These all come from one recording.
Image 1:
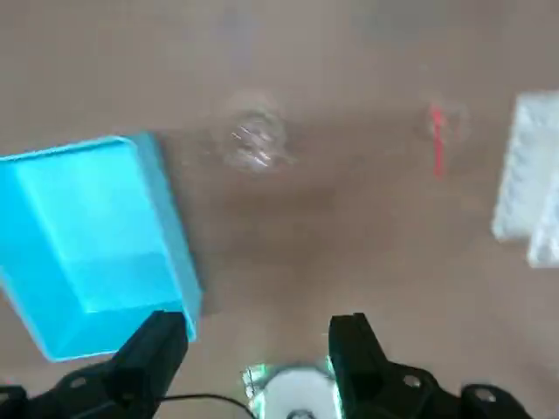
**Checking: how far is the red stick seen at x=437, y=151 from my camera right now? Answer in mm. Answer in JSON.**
{"estimate_mm": 516}

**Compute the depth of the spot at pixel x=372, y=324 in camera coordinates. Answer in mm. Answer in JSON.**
{"estimate_mm": 645}

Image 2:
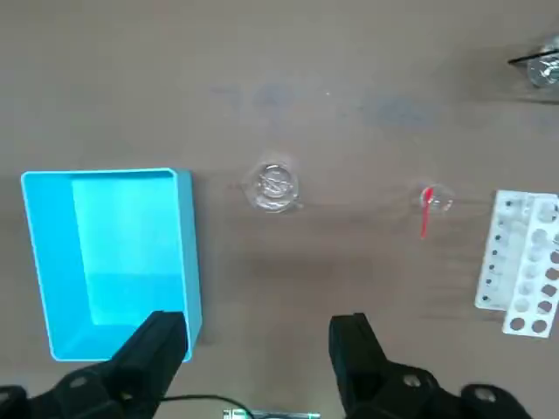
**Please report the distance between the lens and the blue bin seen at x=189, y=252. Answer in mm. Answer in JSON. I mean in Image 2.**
{"estimate_mm": 573}

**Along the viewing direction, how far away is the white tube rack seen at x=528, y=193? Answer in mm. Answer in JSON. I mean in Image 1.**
{"estimate_mm": 518}

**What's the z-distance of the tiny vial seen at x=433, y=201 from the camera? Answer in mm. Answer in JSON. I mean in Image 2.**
{"estimate_mm": 591}

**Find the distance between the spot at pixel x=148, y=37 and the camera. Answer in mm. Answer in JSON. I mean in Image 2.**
{"estimate_mm": 557}

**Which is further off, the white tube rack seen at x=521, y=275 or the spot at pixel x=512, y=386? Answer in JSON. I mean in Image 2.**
{"estimate": "spot at pixel x=512, y=386"}

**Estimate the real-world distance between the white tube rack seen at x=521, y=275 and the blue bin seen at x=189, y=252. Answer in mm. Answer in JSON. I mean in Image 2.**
{"estimate_mm": 527}

